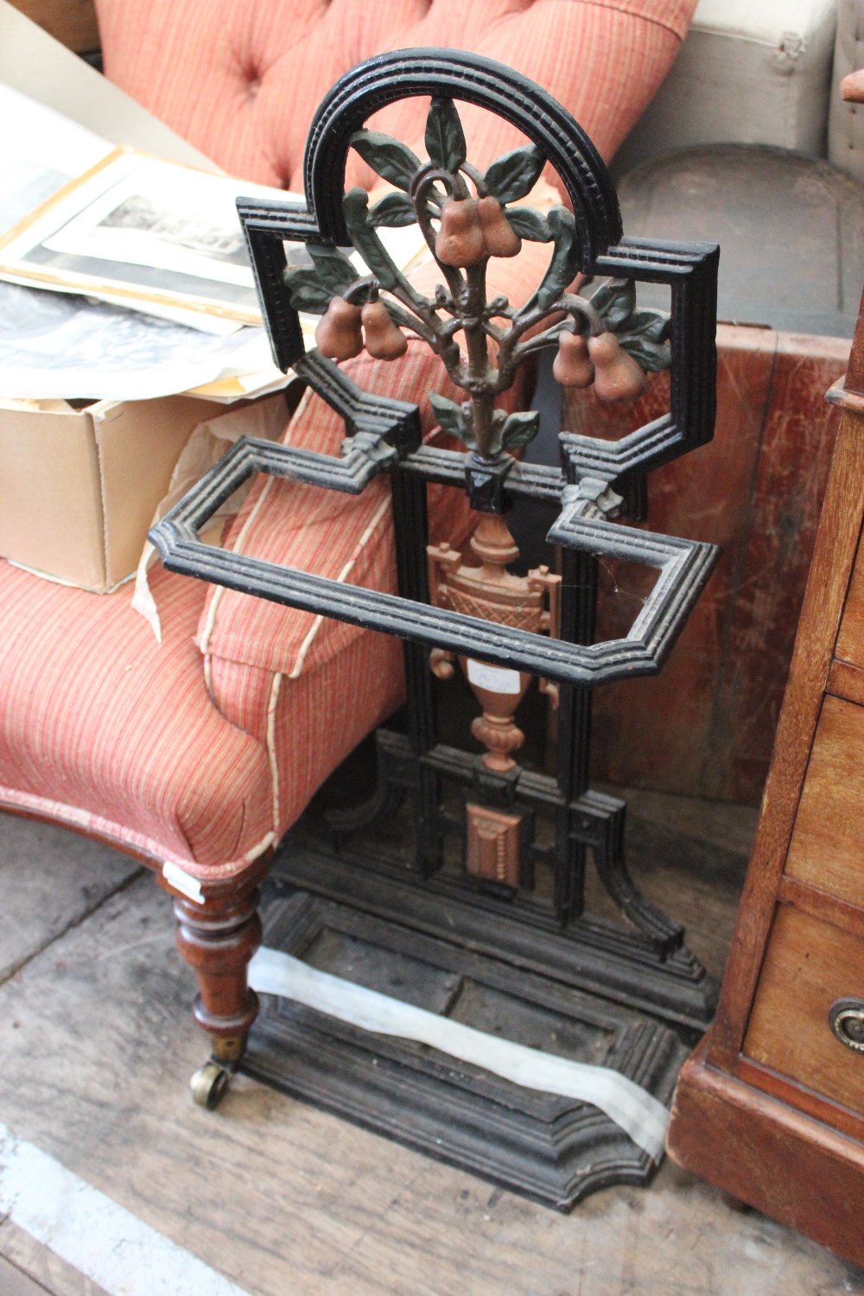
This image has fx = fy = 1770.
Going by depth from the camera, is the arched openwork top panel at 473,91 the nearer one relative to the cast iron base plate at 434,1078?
Yes
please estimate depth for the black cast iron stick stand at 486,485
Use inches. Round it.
51in
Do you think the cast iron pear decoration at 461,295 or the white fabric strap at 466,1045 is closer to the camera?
The cast iron pear decoration
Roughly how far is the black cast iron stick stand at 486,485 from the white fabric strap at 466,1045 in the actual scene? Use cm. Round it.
50cm
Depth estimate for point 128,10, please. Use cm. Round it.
172cm
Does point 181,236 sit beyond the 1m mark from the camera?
Yes
